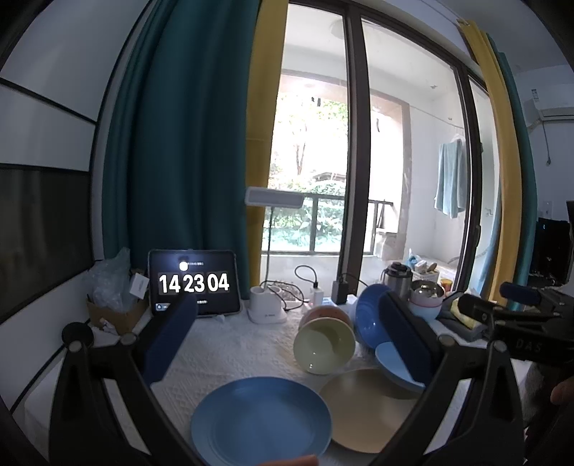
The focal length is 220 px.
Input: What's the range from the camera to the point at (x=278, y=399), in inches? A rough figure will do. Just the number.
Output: 11
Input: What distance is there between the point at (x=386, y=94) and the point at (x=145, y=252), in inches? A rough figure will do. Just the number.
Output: 110
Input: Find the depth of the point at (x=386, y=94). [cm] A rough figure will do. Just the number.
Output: 205
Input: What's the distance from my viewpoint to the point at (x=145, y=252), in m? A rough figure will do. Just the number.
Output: 0.55
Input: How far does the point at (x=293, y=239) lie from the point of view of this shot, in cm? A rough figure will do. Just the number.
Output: 231
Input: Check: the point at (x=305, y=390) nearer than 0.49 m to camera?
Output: yep
